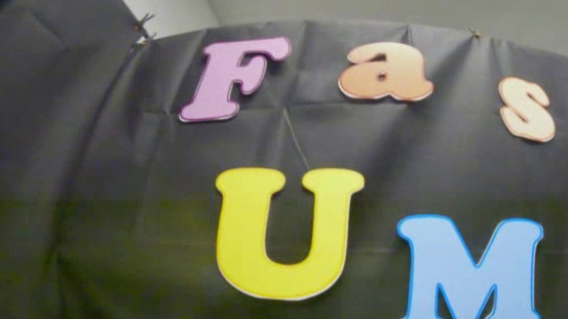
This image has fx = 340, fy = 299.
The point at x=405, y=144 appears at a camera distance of 763 mm.
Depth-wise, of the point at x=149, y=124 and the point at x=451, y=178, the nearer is the point at x=451, y=178.
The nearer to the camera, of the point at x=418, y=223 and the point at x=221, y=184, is the point at x=418, y=223.
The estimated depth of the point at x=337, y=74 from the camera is 897 mm.
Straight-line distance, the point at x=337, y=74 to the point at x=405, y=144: 306 mm.
